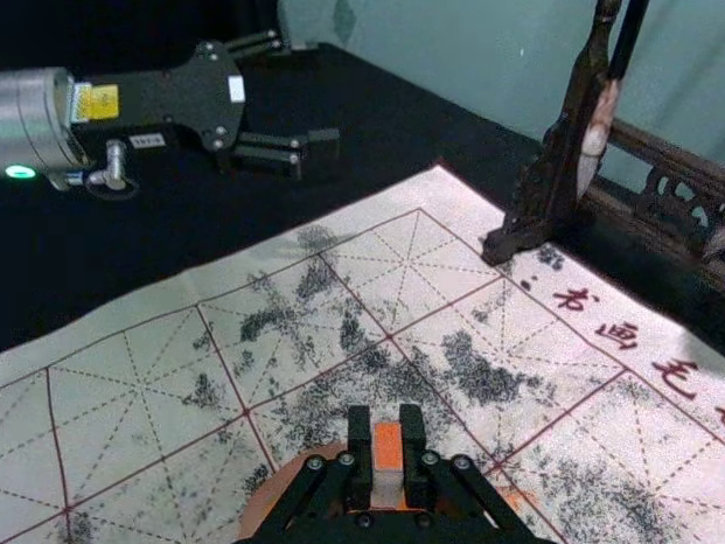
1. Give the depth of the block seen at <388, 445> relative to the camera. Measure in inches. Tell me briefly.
Approximately 5.9 in.
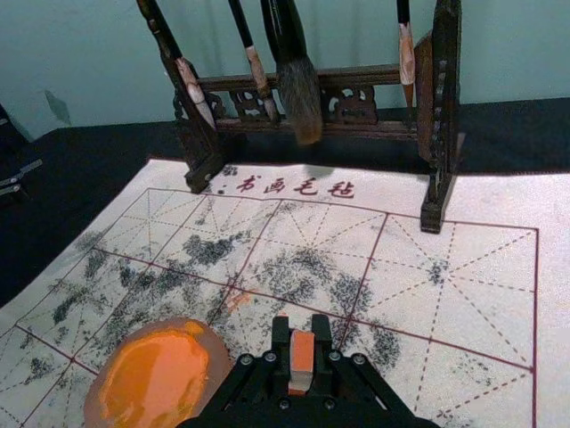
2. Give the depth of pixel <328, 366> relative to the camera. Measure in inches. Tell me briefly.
Approximately 5.6 in.
